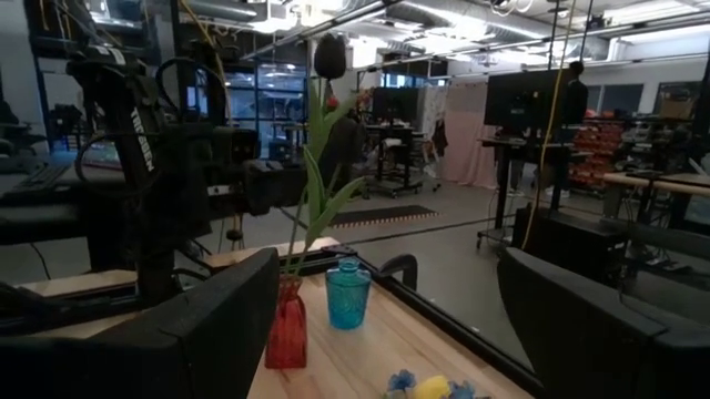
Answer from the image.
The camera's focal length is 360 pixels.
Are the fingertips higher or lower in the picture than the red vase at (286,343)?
Higher
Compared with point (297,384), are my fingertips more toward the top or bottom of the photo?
Top
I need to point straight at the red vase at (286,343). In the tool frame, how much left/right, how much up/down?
Left by 100 millimeters and down by 265 millimeters
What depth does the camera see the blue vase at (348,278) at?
523 millimeters
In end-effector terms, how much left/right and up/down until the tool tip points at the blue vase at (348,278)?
Left by 25 millimeters and down by 234 millimeters
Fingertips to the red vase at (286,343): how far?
383 millimeters
